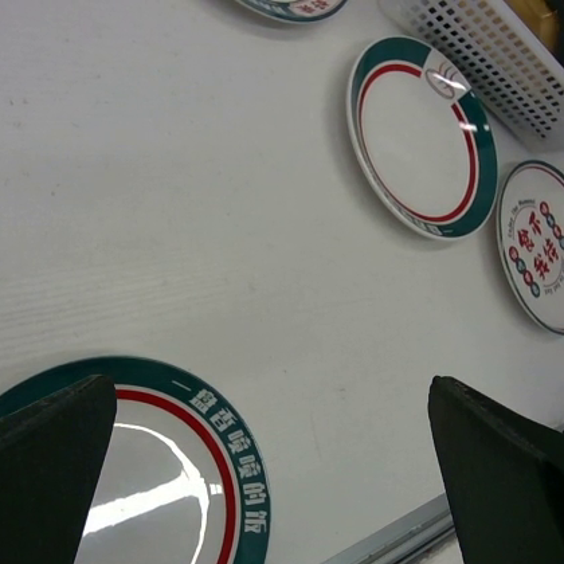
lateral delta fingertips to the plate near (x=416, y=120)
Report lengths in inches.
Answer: Right 5.0 in
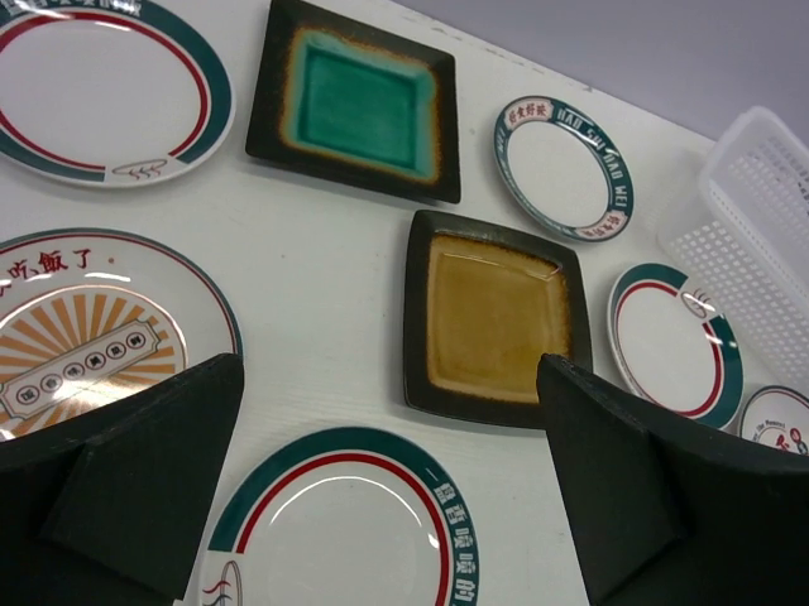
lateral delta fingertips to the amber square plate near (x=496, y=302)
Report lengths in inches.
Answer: Right 3.6 in
